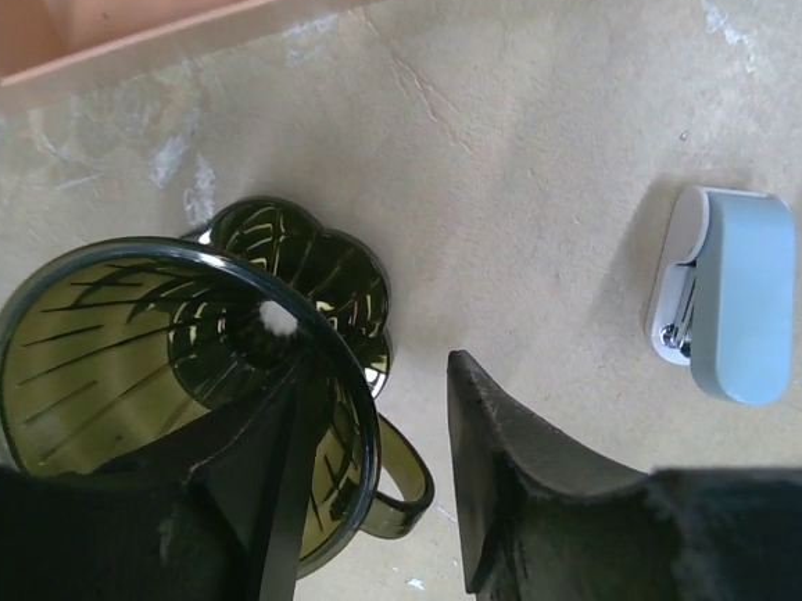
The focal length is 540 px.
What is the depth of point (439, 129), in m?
0.189
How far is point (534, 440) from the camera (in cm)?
8.4
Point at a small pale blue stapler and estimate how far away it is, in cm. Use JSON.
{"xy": [730, 296], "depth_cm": 15.5}
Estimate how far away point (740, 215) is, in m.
0.159
